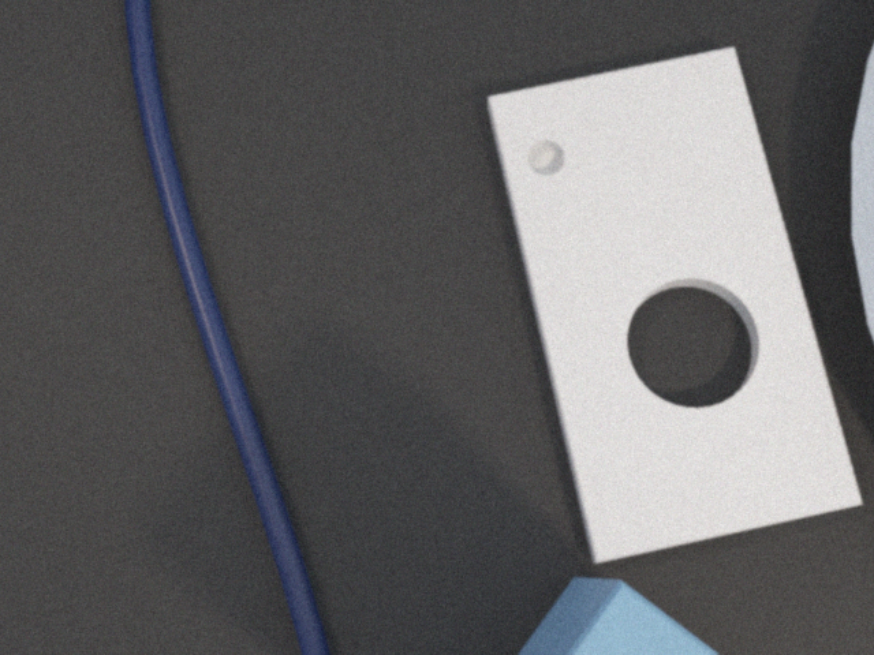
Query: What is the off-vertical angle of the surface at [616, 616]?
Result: 90°
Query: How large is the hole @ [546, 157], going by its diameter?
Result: 0.4 inches
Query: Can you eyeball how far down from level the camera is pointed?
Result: 78°
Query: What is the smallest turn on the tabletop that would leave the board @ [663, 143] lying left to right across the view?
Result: 78°
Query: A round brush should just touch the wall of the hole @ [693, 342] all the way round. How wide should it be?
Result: 1.3 inches
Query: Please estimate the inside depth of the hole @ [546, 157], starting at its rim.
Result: 0.2 inches
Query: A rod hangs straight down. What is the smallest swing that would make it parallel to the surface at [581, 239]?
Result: 90°
